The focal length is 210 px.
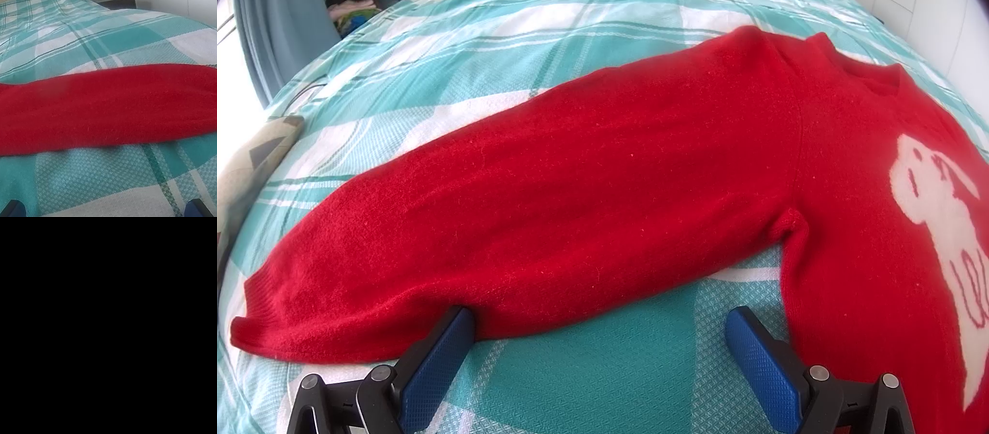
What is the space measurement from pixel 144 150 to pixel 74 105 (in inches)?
3.12

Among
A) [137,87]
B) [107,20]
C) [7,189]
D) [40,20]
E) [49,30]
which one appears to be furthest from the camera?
[40,20]

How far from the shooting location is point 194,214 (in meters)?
0.081

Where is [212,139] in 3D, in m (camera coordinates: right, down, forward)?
(0.071, 0.019, 0.125)

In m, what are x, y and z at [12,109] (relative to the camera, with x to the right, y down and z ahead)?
(-0.101, -0.002, 0.202)

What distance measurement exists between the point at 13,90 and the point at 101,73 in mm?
112

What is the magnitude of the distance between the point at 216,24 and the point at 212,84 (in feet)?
3.594

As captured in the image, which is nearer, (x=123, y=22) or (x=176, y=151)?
(x=176, y=151)

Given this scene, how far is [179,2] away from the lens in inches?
49.27

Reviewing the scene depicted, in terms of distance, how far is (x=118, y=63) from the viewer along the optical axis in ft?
0.736

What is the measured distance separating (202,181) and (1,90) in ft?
0.813

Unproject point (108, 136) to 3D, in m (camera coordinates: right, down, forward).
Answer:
(0.000, 0.020, 0.141)

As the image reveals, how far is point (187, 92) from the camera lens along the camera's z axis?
16.5 cm

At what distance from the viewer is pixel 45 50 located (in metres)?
0.330

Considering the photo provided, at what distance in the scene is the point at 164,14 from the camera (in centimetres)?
34.2

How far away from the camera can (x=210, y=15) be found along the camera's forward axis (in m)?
1.022

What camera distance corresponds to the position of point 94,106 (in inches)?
6.80

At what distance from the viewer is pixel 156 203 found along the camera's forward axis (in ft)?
0.320

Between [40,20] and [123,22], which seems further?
[40,20]

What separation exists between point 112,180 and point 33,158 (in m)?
0.063

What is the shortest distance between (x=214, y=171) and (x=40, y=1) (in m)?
1.507

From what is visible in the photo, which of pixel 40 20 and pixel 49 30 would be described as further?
pixel 40 20

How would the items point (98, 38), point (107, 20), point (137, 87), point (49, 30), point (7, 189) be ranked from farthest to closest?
point (49, 30)
point (107, 20)
point (98, 38)
point (137, 87)
point (7, 189)
